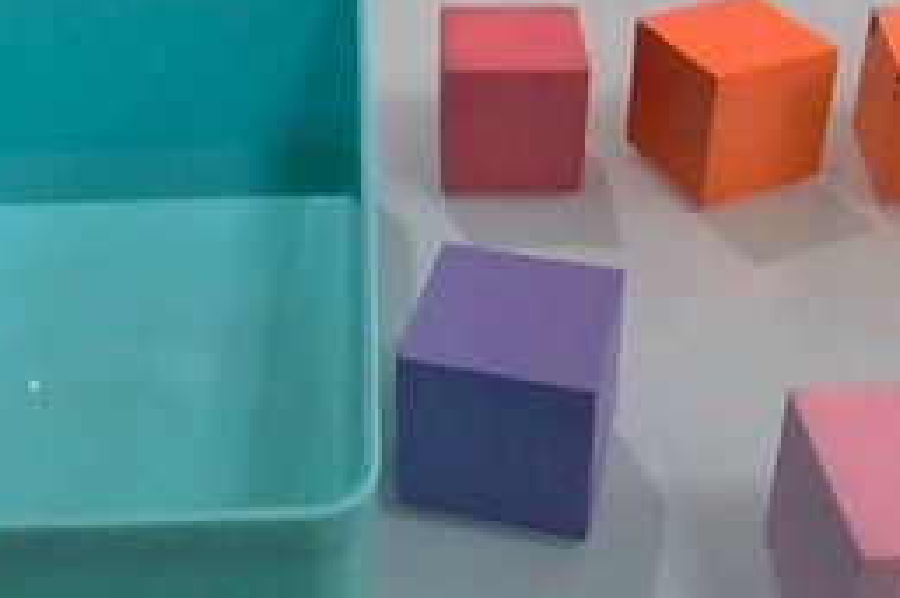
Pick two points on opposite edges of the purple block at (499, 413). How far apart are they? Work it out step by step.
Actual span ≈ 8.1 cm
Edge pixels: (482, 522), (526, 256)
Span in pixels = √((526 - 482)² + (522 - 256)²) = 270 px
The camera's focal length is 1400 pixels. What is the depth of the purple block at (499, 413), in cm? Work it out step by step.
Distance = focal length × actual span / span in pixels = 1400 × 8.1 / 270 = 42.0 cm
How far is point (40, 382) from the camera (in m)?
0.487
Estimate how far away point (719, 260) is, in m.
0.544
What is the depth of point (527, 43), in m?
0.567
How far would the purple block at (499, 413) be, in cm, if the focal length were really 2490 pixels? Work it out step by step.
Distance = focal length × actual span / span in pixels = 2490 × 8.1 / 270 = 74.7 cm
